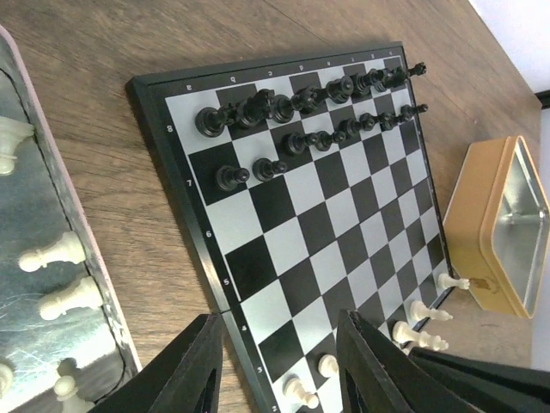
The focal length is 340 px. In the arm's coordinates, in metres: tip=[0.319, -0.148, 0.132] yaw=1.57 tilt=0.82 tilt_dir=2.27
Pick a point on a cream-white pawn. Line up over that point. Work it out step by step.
Cream-white pawn: at (14, 131)
Going straight down, the gripper lands at: (143, 281)
Gap right in the image: about -0.060 m
Gap up in the image: about 0.072 m
Image right, in the arm's axes = (cos(yaw), sin(yaw)) = (cos(1.57), sin(1.57)) = (0.001, 1.000)
Image up, in the arm's axes = (-sin(yaw), cos(yaw)) = (-1.000, 0.001)
Move = gap right * image right + gap up * image up = -0.060 * (0.001, 1.000) + 0.072 * (-1.000, 0.001) = (-0.072, -0.060) m
Target = tip + move = (0.319, -0.148) + (-0.072, -0.060) = (0.247, -0.208) m
Length of the move = sqrt((-0.072)^2 + (-0.060)^2) = 0.094 m
Lined up already (within 0.02 m)? 0.094 >= 0.02, so no
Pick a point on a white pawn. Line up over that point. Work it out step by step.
White pawn: at (67, 249)
Going straight down, the gripper lands at: (143, 281)
Gap right in the image: about -0.040 m
Gap up in the image: about 0.020 m
Image right, in the arm's axes = (cos(yaw), sin(yaw)) = (cos(1.57), sin(1.57)) = (0.001, 1.000)
Image up, in the arm's axes = (-sin(yaw), cos(yaw)) = (-1.000, 0.001)
Move = gap right * image right + gap up * image up = -0.040 * (0.001, 1.000) + 0.020 * (-1.000, 0.001) = (-0.020, -0.040) m
Target = tip + move = (0.319, -0.148) + (-0.020, -0.040) = (0.299, -0.188) m
Length of the move = sqrt((-0.020)^2 + (-0.040)^2) = 0.045 m
Lined up already (within 0.02 m)? 0.045 >= 0.02, so no
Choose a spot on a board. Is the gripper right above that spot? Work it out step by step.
Board: at (340, 232)
Going straight down, the gripper lands at: (143, 281)
Gap right in the image: about 0.148 m
Gap up in the image: about 0.024 m
Image right, in the arm's axes = (cos(yaw), sin(yaw)) = (cos(1.57), sin(1.57)) = (0.001, 1.000)
Image up, in the arm's axes = (-sin(yaw), cos(yaw)) = (-1.000, 0.001)
Move = gap right * image right + gap up * image up = 0.148 * (0.001, 1.000) + 0.024 * (-1.000, 0.001) = (-0.024, 0.148) m
Target = tip + move = (0.319, -0.148) + (-0.024, 0.148) = (0.295, 0.000) m
Length of the move = sqrt((-0.024)^2 + 0.148^2) = 0.150 m
Lined up (within 0.02 m)? 0.150 >= 0.02, so no
